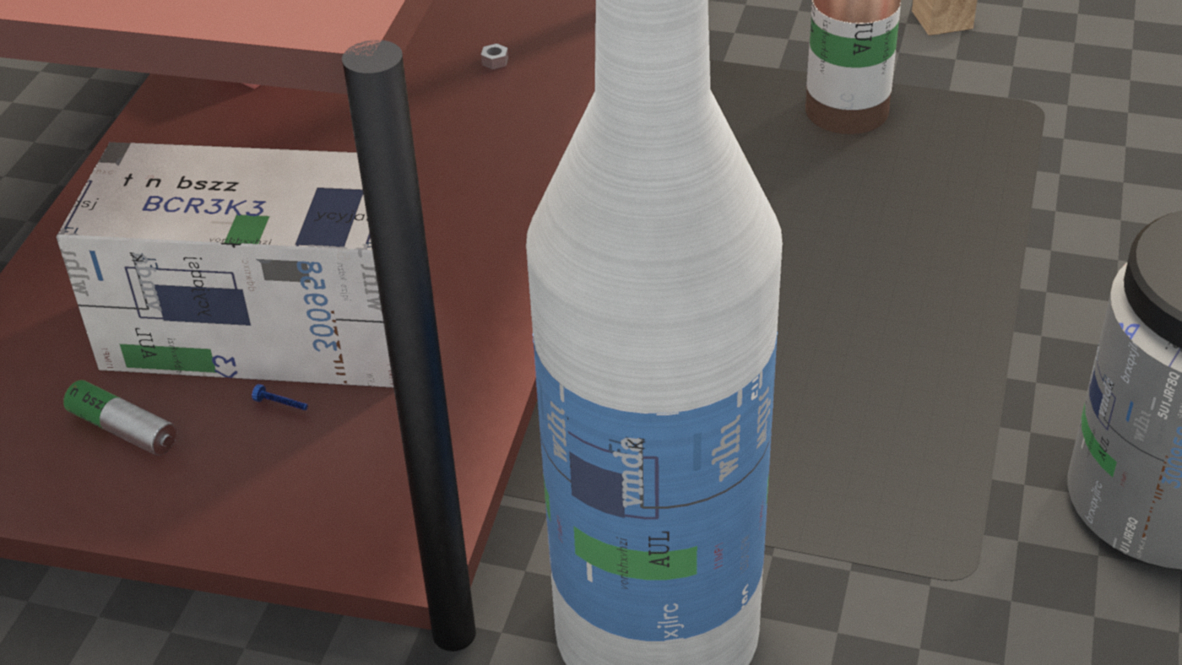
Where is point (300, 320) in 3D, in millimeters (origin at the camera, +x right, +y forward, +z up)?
(-118, 677, 5)

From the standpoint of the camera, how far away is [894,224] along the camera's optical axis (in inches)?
31.07

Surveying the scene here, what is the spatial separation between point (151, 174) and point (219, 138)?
15.0 cm

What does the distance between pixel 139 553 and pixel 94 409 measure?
0.242 feet

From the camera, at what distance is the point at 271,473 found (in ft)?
2.18

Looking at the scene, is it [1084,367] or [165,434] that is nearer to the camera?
[165,434]

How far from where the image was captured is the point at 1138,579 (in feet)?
2.06

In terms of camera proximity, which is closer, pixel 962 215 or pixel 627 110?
pixel 627 110

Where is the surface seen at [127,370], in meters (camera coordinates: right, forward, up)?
(-0.198, 0.709, -0.016)

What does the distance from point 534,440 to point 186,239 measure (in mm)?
163

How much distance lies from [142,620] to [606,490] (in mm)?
215

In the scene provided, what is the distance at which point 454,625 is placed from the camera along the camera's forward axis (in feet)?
1.98

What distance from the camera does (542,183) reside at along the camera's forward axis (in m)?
0.80

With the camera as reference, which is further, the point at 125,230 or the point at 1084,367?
the point at 1084,367

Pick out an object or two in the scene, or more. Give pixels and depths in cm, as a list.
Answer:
- nut [494,56]: 87.1 cm
- bolt [262,394]: 69.1 cm

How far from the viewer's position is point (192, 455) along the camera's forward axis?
67.3 centimetres

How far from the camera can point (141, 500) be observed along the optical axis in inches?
25.81

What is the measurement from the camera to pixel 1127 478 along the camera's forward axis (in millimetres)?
608
